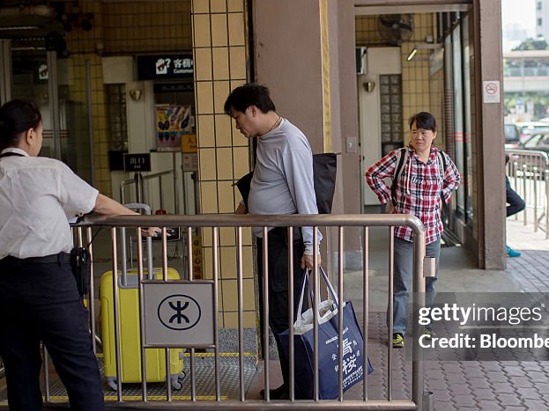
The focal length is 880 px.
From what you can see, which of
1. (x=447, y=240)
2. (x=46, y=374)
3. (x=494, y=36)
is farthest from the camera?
(x=447, y=240)

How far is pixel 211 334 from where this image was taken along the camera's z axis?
185 inches

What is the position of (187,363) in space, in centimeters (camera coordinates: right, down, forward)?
(-62, 113, 631)

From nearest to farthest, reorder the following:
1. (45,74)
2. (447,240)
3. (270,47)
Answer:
1. (270,47)
2. (447,240)
3. (45,74)

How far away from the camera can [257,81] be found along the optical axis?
6.65m

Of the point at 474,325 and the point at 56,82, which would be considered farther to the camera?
the point at 56,82

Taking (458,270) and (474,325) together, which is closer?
(474,325)

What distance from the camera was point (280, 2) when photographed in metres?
6.56

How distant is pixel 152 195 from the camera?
16086mm

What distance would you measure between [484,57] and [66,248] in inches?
280

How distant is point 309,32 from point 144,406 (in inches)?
123

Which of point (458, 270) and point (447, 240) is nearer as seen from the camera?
point (458, 270)

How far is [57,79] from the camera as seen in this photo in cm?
1606

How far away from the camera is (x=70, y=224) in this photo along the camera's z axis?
4.29 meters

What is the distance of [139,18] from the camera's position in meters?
16.8

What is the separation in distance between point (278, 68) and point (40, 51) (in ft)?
34.2

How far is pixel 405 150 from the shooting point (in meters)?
7.13

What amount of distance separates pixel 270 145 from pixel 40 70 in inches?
457

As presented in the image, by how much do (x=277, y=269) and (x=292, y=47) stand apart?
205cm

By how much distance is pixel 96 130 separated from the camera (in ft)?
55.0

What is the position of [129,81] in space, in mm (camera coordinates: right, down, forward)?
(-2644, -2262, 16329)

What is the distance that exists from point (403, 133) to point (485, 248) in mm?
6695

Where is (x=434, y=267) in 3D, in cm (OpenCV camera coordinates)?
(128, 49, 703)
